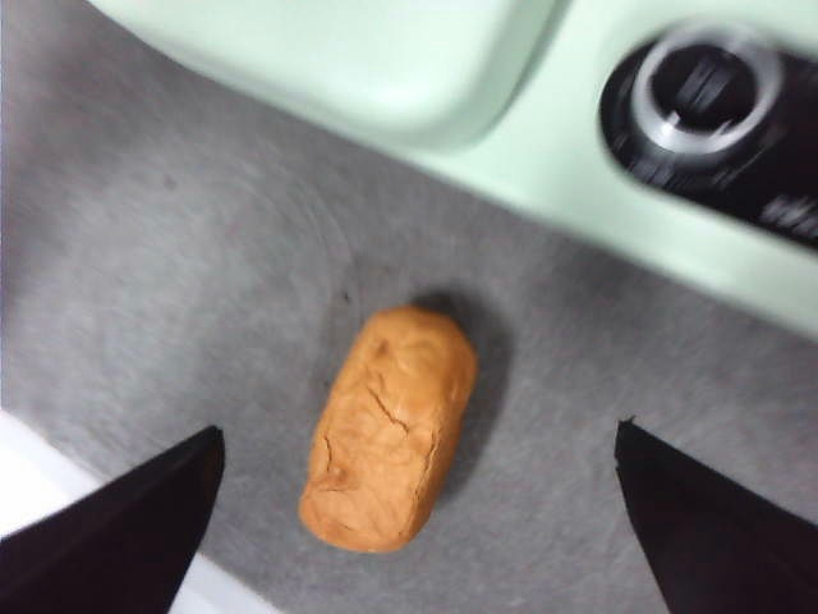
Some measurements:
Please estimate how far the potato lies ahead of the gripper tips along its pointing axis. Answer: The potato: 63 millimetres.
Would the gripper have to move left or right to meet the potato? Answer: Easy: left.
